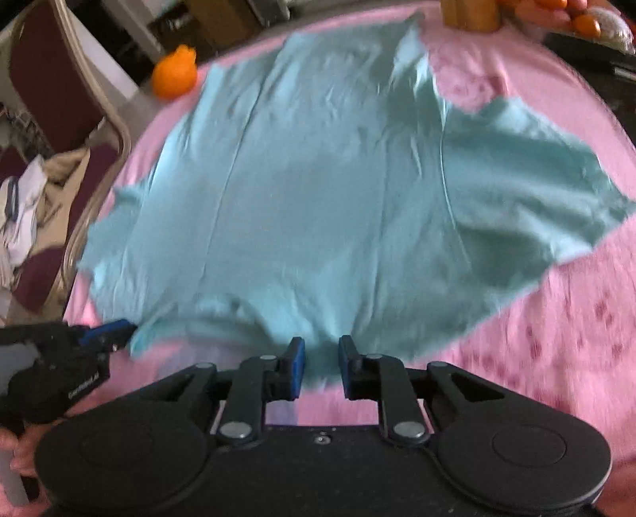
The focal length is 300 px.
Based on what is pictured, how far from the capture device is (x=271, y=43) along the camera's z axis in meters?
0.426

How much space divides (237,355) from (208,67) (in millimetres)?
615

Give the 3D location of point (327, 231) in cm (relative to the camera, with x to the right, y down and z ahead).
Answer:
(0.2, -2.9, 20.1)

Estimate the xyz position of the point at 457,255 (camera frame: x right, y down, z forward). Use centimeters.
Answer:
(7.7, -1.1, 15.9)

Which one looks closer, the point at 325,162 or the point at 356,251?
the point at 356,251

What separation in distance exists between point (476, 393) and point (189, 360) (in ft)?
0.639

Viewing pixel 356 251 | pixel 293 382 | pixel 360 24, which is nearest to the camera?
pixel 293 382

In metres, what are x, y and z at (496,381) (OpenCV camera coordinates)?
(0.090, 0.055, 0.128)

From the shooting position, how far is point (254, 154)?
0.270m

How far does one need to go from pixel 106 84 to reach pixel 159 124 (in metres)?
3.329

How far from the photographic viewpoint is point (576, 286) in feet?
0.418

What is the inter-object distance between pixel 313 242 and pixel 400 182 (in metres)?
0.074

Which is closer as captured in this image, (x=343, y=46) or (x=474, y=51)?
(x=474, y=51)

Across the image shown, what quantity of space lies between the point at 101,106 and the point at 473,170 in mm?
676

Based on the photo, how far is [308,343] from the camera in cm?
17.2

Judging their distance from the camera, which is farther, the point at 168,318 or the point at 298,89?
the point at 298,89

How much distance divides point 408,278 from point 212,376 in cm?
12.1

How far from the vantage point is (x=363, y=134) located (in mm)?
228

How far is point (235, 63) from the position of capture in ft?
1.427

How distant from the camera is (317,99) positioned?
0.277 m

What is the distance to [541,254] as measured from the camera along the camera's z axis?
0.463 ft

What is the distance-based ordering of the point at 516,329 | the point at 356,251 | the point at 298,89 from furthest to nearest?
the point at 298,89 > the point at 356,251 > the point at 516,329

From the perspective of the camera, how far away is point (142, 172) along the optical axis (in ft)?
1.223
